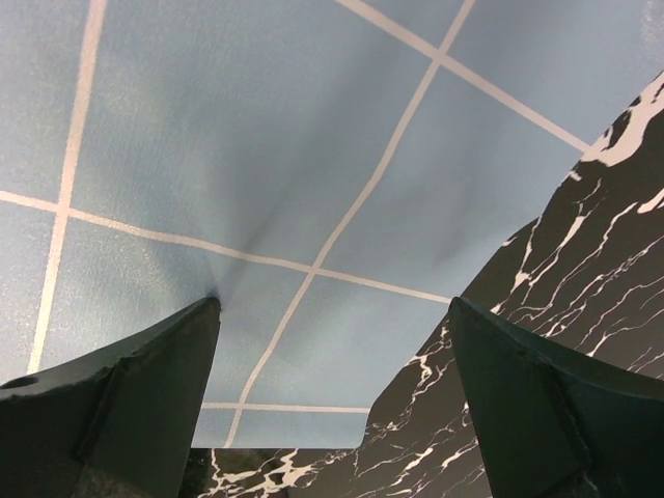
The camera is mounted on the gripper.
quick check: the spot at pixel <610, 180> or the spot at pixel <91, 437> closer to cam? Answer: the spot at pixel <91, 437>
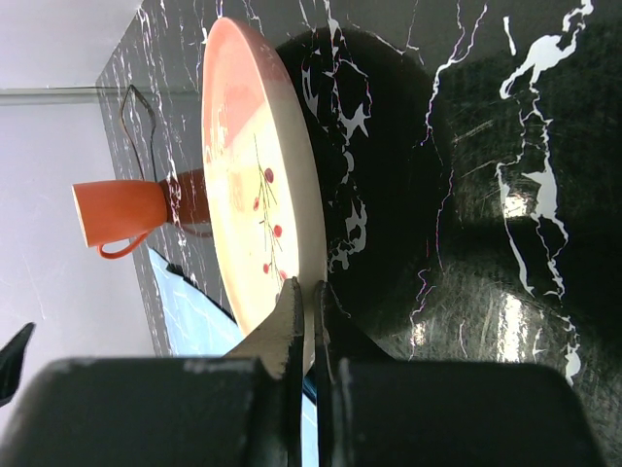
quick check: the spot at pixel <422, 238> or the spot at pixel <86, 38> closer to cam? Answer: the spot at pixel <422, 238>
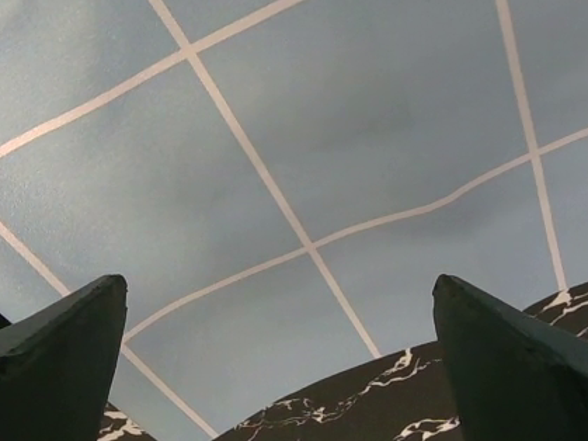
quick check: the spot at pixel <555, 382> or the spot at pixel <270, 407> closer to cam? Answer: the spot at pixel <555, 382>
